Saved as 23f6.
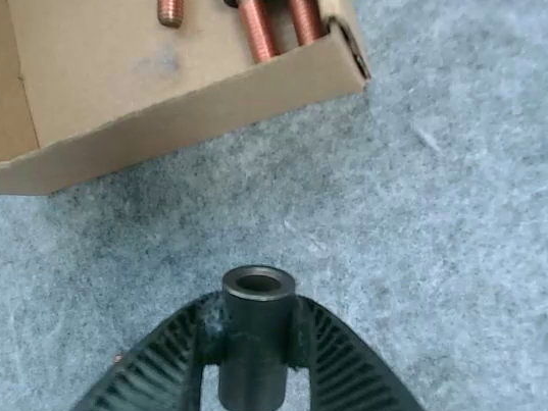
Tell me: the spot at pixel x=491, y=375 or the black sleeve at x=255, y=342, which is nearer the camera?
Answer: Checking the spot at pixel x=491, y=375 against the black sleeve at x=255, y=342, the one with less depth is the black sleeve at x=255, y=342.
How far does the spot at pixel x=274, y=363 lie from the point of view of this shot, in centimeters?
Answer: The distance from the camera to the spot at pixel x=274, y=363 is 11.4 cm.
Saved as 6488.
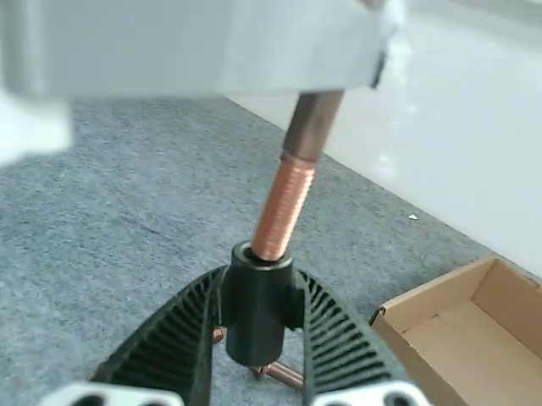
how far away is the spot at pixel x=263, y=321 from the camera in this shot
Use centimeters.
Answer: In camera coordinates, the spot at pixel x=263, y=321 has a depth of 11.2 cm.
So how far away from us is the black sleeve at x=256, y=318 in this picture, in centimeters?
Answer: In this image, the depth of the black sleeve at x=256, y=318 is roughly 11.2 cm.
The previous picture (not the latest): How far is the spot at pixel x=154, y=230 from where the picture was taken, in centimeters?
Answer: The distance between the lens and the spot at pixel x=154, y=230 is 18.8 cm.
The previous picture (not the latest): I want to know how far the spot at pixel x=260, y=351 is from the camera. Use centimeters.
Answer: The estimated depth of the spot at pixel x=260, y=351 from the camera is 11.1 cm.
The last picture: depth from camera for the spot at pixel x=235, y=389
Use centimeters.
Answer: Along the camera's viewing axis, the spot at pixel x=235, y=389 is 22.6 cm out.
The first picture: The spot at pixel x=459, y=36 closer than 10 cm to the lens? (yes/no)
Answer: No.
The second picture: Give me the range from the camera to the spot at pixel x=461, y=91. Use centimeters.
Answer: Measured from the camera, the spot at pixel x=461, y=91 is 42.0 cm away.
